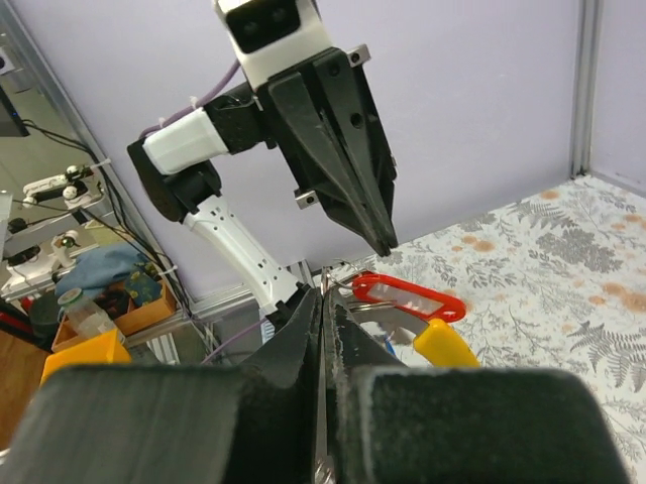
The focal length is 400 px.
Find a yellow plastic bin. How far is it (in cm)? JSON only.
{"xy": [104, 348], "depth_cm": 77.8}
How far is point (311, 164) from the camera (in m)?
0.264
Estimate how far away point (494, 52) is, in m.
0.807
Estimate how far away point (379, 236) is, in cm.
22.8
